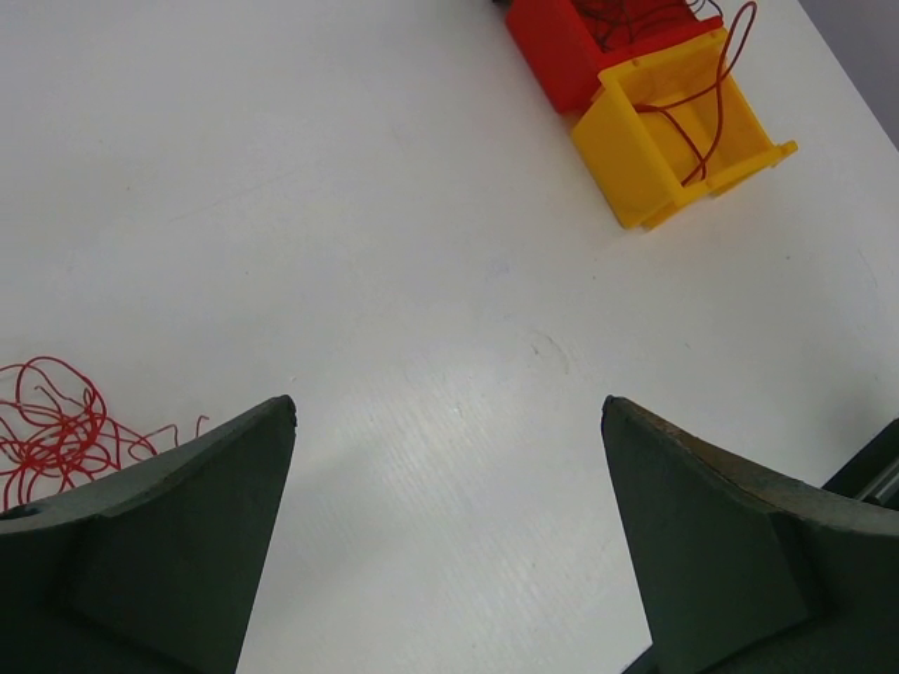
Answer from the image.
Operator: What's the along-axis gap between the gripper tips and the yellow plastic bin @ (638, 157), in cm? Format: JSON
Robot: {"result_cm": 30.5}
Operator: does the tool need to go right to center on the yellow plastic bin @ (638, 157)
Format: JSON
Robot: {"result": true}
